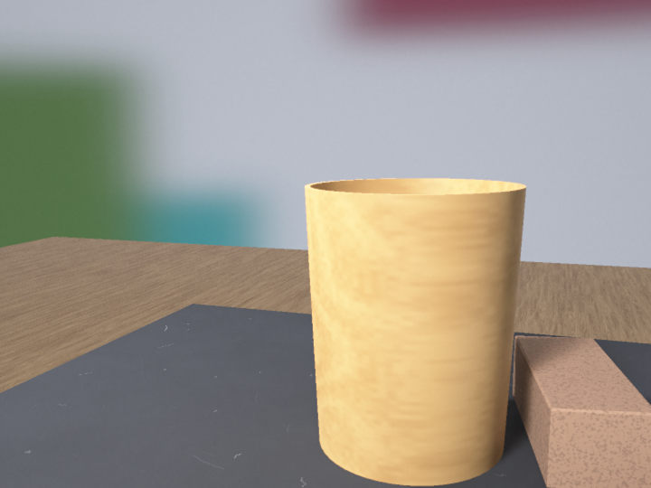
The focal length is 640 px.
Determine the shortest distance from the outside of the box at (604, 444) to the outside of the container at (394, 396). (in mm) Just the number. 10
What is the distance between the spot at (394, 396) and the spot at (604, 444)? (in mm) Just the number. 76
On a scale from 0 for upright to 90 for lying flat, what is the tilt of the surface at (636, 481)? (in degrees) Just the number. 0
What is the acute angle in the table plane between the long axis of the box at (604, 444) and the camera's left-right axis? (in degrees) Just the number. 82
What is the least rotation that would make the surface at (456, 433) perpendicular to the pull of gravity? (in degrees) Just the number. 87
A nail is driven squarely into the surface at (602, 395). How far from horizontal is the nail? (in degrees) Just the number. 90
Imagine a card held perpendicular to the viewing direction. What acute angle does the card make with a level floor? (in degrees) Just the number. 81
